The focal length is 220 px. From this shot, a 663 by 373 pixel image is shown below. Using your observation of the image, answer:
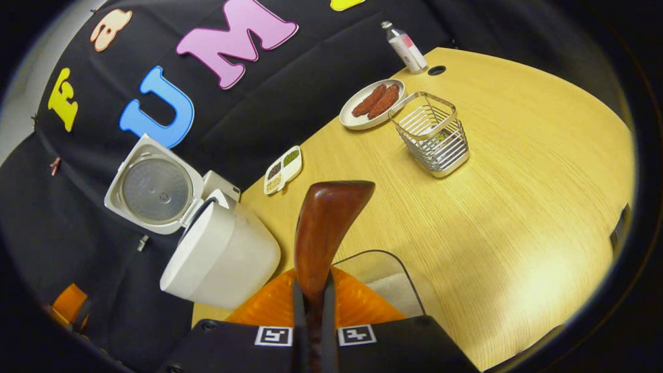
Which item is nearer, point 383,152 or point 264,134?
point 383,152

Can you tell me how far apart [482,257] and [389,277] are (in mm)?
119

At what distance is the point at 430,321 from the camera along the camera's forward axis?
69 millimetres

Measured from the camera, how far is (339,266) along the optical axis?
31.2cm

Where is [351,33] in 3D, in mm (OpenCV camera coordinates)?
(85, -601, 577)

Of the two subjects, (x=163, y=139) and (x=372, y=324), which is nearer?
(x=372, y=324)

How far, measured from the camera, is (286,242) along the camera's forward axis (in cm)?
44.0

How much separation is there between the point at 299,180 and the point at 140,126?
2.311ft

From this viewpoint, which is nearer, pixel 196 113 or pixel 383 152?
pixel 383 152

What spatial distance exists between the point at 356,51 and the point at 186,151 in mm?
786

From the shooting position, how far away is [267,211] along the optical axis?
579 mm

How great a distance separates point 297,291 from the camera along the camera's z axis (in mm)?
109

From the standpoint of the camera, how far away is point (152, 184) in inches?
16.01

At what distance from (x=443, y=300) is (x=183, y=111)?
919 millimetres

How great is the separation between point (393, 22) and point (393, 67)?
0.725ft

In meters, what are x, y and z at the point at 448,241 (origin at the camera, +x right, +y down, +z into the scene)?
(0.146, 0.079, 0.234)

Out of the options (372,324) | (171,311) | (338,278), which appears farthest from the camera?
(171,311)

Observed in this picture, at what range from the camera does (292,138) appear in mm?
803

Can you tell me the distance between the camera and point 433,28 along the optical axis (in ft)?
1.930

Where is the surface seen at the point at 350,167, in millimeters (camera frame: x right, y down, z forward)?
(40, -46, 463)

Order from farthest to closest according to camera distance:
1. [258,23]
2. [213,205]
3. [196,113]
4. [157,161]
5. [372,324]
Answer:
1. [196,113]
2. [258,23]
3. [157,161]
4. [213,205]
5. [372,324]

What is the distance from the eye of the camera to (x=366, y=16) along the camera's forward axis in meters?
0.538

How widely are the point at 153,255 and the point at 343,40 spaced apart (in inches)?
54.12
